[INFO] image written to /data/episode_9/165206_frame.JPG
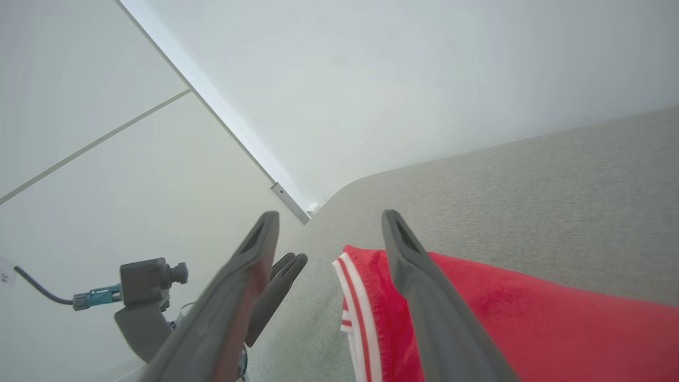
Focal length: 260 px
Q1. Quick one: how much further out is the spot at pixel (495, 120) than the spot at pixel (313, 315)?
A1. 180 mm.

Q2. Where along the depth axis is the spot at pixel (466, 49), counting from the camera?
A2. The spot at pixel (466, 49) sits about 427 mm away.

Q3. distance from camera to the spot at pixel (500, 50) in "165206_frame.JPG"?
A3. 397 mm.

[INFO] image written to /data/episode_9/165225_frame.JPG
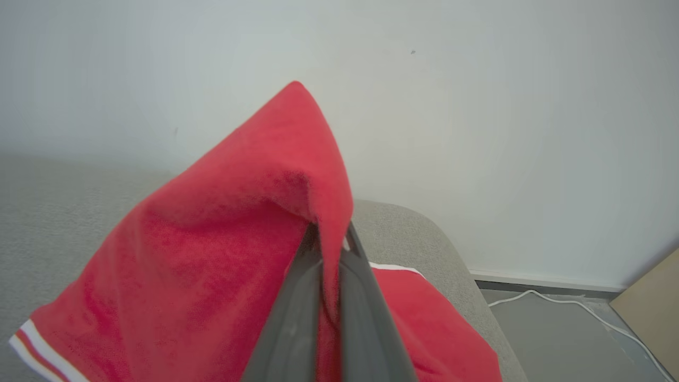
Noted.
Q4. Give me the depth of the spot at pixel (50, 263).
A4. Its depth is about 171 mm.

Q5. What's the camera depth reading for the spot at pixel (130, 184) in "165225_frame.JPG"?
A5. It's roughly 240 mm from the lens.

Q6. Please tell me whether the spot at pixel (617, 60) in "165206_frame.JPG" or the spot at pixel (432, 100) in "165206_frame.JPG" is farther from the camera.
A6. The spot at pixel (432, 100) in "165206_frame.JPG" lies farther out.

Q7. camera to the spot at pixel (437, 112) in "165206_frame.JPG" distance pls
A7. It's 537 mm away.

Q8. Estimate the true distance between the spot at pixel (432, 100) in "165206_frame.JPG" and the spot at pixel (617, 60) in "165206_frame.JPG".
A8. About 273 mm.

